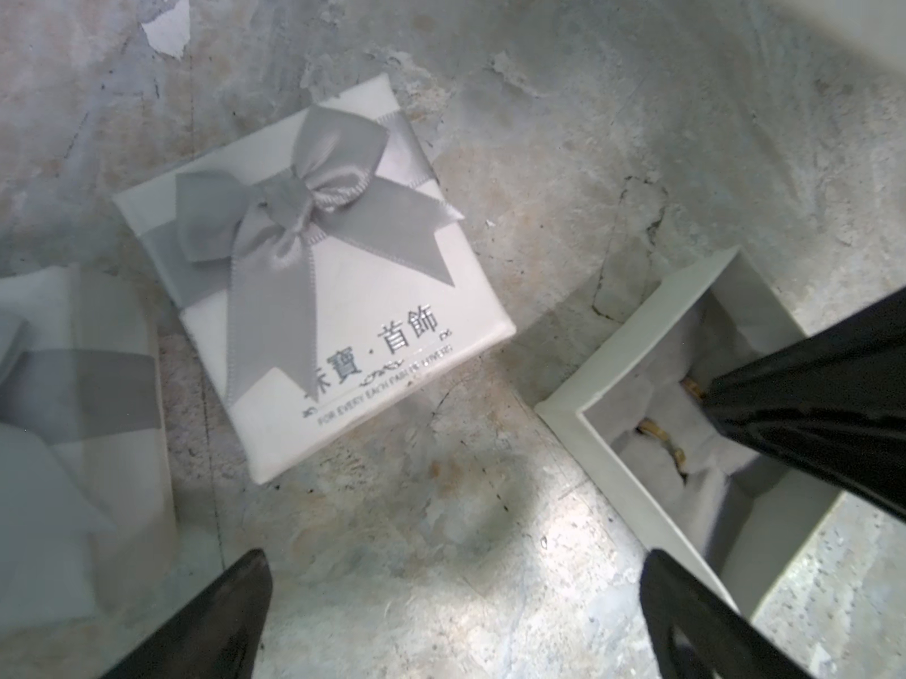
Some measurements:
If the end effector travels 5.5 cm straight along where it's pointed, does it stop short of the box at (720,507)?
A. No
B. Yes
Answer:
A
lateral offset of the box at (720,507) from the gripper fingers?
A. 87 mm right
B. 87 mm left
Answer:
A
